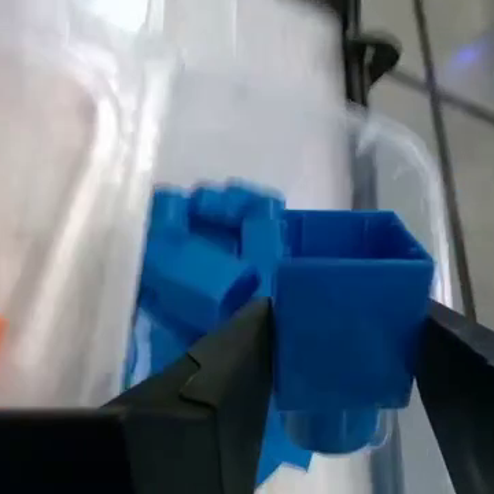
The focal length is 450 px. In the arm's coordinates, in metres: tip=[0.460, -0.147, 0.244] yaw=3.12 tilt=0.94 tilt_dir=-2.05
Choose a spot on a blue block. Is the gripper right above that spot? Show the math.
Blue block: pixel (354, 273)
Spot straight below the gripper: (336, 323)
Offset right in the picture ≈ -0.013 m (as if seen from straight overhead; perspective puts the point's pixel right of the landing spot)
Offset up in the picture ≈ 0.002 m
Picture right, in the arm's axes = (cos(yaw), sin(yaw)) = (cos(3.12), sin(3.12)) = (-1.000, 0.022)
Picture up, in the arm's axes = (-sin(yaw), cos(yaw)) = (-0.022, -1.000)
Move = offset right × picture right + offset up × picture up = -0.013 × (-1.000, 0.022) + 0.002 × (-0.022, -1.000) = (0.013, -0.002) m
Target = tip + move = (0.460, -0.147) + (0.013, -0.002) = (0.473, -0.149) m
Length of the move = √(0.013² + (-0.002)²) = 0.013 m
Lined up (within 0.02 m)? 0.013 < 0.02, so yes
